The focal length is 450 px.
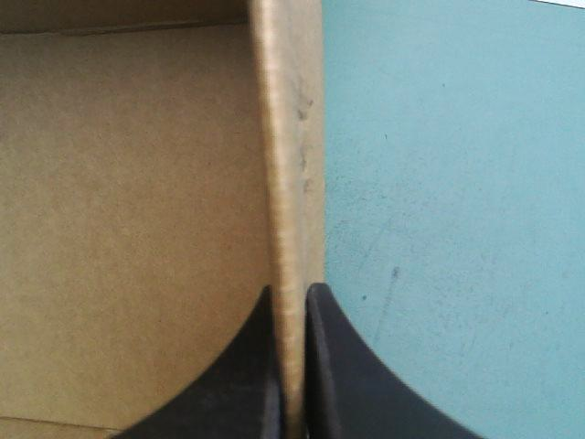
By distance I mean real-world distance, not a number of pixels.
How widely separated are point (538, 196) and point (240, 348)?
1.421ft

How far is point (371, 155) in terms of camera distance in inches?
18.56

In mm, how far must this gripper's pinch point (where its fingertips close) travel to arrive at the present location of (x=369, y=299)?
309

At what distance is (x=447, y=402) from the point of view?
0.38 meters

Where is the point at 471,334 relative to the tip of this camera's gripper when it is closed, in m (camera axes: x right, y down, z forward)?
(0.156, 0.087, 0.276)

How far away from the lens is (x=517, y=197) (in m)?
0.44

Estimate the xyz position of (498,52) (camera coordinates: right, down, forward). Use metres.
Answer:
(0.230, -0.161, 0.505)

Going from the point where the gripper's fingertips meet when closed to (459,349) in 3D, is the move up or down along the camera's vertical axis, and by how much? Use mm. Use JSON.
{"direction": "down", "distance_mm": 99}

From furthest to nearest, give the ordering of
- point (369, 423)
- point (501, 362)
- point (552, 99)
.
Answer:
point (552, 99)
point (501, 362)
point (369, 423)

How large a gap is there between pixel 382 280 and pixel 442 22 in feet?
1.03

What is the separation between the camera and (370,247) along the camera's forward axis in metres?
0.43

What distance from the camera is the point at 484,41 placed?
0.51m

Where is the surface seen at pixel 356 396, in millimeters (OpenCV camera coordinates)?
(10, 31, 71)

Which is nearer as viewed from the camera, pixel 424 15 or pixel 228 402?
pixel 228 402

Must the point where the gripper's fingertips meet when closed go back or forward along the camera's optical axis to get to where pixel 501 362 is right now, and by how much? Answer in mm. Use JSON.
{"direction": "forward", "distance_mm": 266}

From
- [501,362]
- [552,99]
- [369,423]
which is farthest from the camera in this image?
[552,99]

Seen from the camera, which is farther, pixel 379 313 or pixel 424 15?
pixel 424 15

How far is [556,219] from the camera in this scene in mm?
430

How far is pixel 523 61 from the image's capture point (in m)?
0.50

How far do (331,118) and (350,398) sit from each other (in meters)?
0.44

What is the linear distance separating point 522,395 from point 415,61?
0.35 m

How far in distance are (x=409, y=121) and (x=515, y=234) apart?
0.503 ft

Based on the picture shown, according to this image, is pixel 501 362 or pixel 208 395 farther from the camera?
pixel 501 362

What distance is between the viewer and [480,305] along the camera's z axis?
16.02 inches

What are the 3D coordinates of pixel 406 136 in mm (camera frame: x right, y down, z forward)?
(121, -65, 476)

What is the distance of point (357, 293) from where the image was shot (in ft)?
1.38

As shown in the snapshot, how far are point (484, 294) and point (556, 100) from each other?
22.6 centimetres
